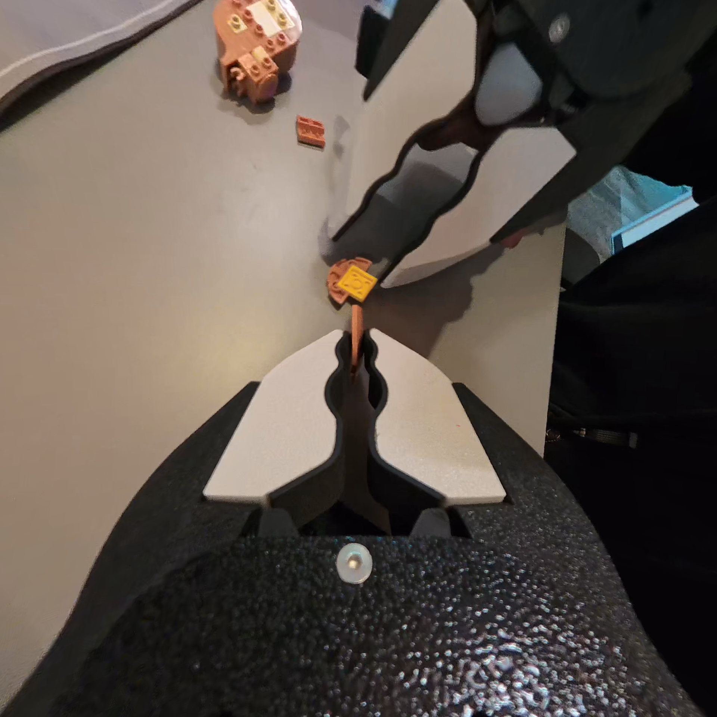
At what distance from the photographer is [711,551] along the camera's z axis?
14.0cm

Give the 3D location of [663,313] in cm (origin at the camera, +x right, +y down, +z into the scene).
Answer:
(19.1, -2.8, 18.8)

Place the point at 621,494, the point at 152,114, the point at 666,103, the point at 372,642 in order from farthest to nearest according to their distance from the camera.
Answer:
the point at 621,494
the point at 152,114
the point at 666,103
the point at 372,642

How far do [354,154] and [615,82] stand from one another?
0.091m

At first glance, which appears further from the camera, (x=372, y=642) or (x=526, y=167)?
(x=526, y=167)

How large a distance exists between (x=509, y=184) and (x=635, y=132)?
41 millimetres

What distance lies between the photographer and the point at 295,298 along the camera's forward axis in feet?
0.499

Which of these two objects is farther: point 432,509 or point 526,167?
point 526,167

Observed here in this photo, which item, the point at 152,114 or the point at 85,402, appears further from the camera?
the point at 152,114

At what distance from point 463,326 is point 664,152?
0.808 feet

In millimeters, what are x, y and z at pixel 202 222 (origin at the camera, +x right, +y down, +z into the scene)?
(-75, -65, 144)

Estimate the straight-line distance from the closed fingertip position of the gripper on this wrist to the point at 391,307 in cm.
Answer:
4.1

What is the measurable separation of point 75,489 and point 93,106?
0.166 m

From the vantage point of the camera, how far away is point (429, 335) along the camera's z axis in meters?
0.179

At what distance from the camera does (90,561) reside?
0.328 feet

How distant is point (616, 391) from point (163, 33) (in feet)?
1.093

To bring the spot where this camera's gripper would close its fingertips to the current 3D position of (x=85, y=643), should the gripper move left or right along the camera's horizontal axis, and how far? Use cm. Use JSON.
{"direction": "left", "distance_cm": 3.9}

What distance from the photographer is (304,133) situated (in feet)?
0.586

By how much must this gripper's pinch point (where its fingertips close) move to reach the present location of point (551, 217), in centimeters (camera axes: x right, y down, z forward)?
(16.8, -11.1, 11.8)

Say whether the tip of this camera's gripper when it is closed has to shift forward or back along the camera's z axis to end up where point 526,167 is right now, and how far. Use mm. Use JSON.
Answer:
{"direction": "back", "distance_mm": 25}

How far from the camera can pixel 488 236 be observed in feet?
0.433

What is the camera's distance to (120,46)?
0.150 m

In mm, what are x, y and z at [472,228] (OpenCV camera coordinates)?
(50, -57, 131)

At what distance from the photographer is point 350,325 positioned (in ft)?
0.524

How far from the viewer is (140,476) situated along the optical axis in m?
0.111

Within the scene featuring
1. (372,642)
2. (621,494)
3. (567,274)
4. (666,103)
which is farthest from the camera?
(567,274)

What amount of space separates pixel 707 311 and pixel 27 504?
32.0 cm
